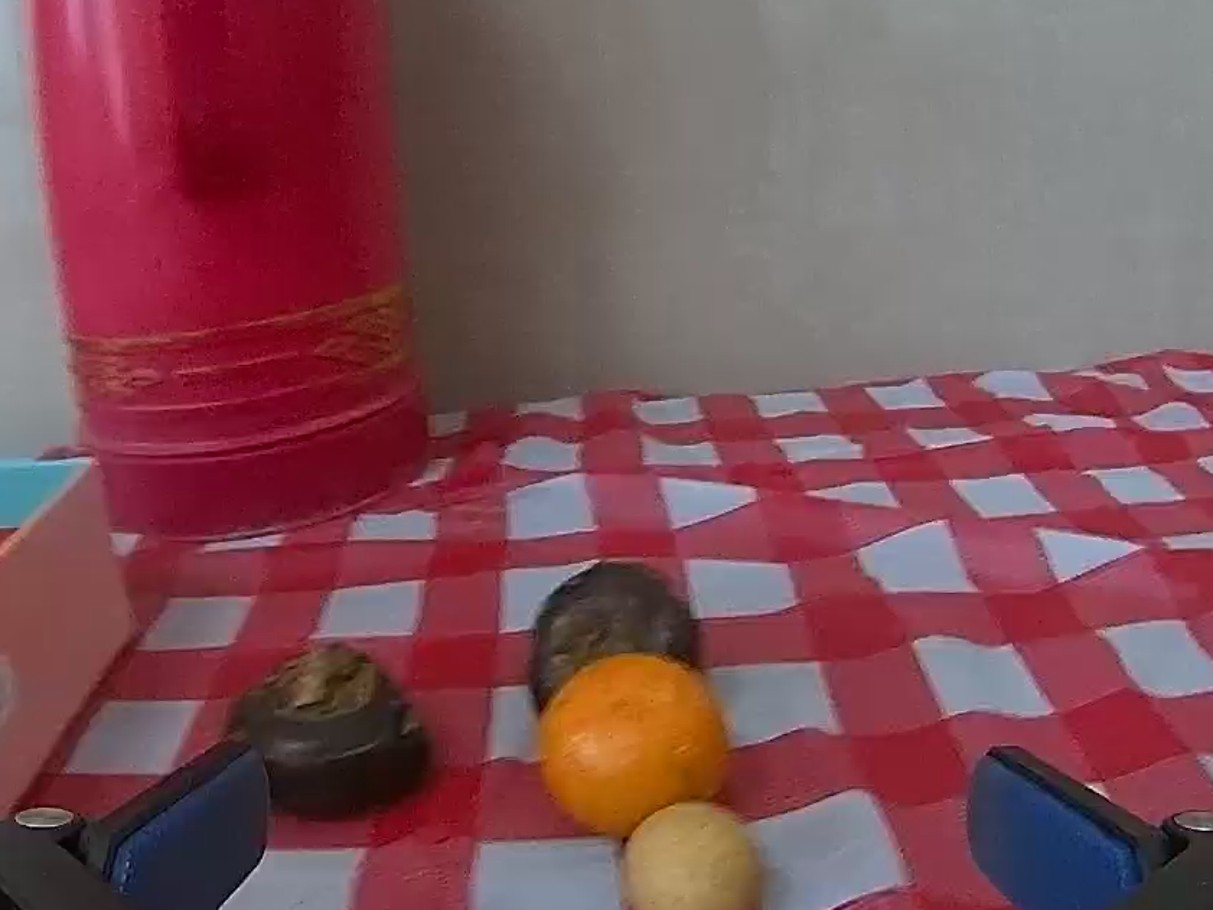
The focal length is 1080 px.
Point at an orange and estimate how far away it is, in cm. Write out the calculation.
Pixel: (632, 737)
Opposite edges: (544, 777), (716, 701)
Size in pixels = sqrt((716 - 544)^2 + (777 - 701)^2) = 188 px
Actual size ≈ 3.7 cm
Distance = focal length * actual size / size in pixels = 1080 * 3.7 / 188 = 21.3 cm
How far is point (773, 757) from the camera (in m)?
0.238
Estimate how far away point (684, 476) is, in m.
0.396
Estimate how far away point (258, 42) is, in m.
0.318
